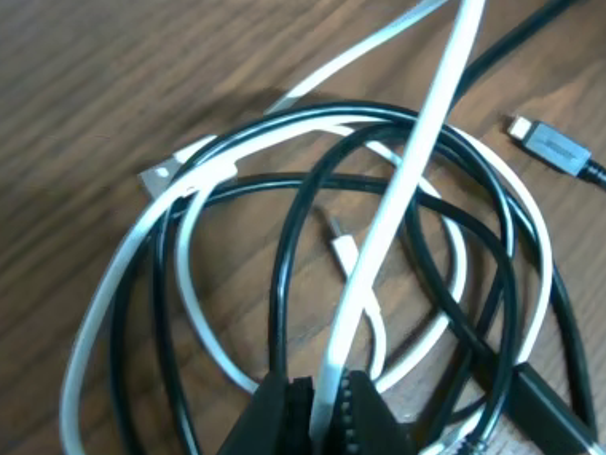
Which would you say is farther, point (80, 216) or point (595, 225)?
point (595, 225)

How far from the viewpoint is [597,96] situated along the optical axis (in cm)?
18.9

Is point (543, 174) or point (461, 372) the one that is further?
point (543, 174)

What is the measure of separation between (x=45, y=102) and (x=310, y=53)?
0.283 ft

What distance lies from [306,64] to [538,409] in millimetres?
129

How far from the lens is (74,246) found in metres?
0.15

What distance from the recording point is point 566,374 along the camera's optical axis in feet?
0.53

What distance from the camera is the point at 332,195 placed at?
16.6 cm

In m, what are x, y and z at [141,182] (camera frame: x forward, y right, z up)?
(0.159, -0.049, 0.014)

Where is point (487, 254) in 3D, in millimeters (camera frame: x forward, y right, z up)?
(168, 60, -9)

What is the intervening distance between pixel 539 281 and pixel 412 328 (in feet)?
0.15

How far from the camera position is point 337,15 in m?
0.18

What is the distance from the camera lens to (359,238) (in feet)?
0.54

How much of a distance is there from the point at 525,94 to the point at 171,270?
0.14 metres

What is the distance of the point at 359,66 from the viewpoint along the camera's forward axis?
0.584ft

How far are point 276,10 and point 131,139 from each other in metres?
0.07

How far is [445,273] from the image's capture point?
16.5 centimetres

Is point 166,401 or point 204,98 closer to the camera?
point 166,401

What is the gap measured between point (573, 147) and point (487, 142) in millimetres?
29

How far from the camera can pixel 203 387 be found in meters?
0.15

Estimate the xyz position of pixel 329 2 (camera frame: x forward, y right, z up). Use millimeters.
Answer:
(183, 9, 80)
